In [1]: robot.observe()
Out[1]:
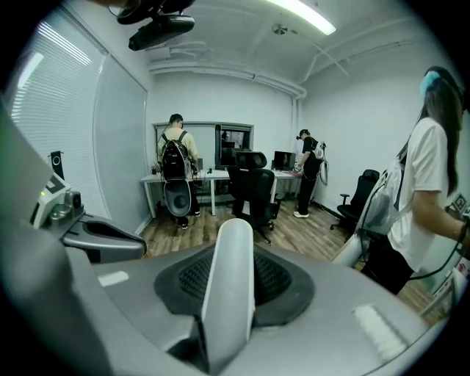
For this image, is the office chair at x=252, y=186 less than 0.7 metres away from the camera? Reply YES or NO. NO
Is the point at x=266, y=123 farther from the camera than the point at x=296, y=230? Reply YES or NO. YES
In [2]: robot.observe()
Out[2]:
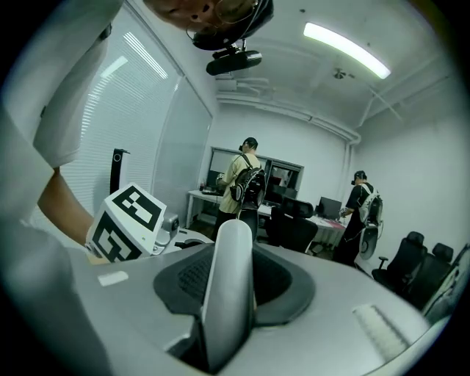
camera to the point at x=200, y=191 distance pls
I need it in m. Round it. 2.3 metres
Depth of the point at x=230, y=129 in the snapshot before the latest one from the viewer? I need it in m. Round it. 2.4 metres
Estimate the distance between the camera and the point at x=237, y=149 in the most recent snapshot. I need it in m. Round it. 2.5 metres
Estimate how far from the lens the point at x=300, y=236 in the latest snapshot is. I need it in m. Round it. 0.9 metres
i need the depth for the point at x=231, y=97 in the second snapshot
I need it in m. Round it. 2.0 metres
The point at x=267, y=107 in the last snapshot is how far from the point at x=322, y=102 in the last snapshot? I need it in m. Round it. 1.4 metres
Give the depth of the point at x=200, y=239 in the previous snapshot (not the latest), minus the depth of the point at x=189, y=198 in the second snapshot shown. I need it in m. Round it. -0.6 metres
